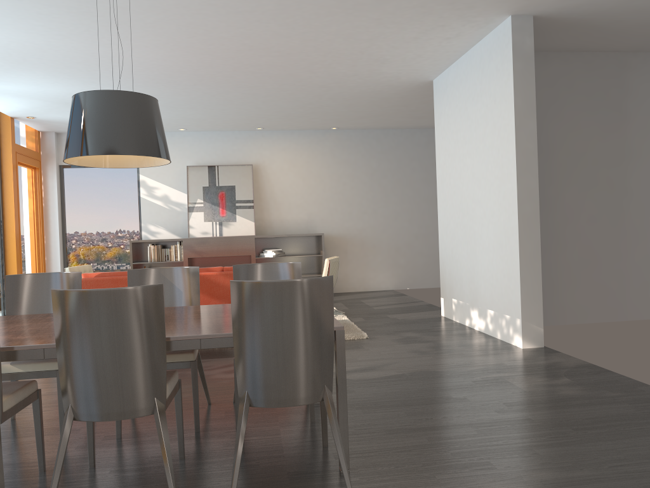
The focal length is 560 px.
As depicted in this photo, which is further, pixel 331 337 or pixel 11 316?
pixel 11 316

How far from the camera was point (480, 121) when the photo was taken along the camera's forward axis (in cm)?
608

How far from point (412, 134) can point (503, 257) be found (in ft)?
19.2

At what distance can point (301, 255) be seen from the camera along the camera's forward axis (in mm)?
10456

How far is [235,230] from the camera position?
10275 mm

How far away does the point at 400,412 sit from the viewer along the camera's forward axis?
3606 millimetres

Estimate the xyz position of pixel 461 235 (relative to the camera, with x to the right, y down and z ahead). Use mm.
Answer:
(1633, -44, 6750)

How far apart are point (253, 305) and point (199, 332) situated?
0.38 m

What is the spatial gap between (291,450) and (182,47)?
4.42 meters

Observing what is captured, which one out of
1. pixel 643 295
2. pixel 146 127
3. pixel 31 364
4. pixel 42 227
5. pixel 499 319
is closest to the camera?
pixel 146 127

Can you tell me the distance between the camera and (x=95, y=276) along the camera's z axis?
5712mm

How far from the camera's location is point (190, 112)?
8871 mm

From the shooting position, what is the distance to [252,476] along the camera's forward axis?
8.95 ft

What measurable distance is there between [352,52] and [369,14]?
108cm

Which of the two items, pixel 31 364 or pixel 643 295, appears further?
pixel 643 295

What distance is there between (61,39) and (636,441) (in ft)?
18.9

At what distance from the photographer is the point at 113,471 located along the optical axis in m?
2.84

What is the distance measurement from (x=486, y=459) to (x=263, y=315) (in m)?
1.37

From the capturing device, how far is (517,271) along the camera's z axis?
5.38 metres

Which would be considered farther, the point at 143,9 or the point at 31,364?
the point at 143,9

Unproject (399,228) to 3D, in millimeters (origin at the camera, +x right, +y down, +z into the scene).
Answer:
(1465, -209, 11057)

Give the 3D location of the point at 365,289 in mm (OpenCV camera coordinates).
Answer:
(785, 980, 10967)

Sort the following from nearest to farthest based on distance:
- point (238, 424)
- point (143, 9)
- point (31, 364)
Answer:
point (238, 424) < point (31, 364) < point (143, 9)
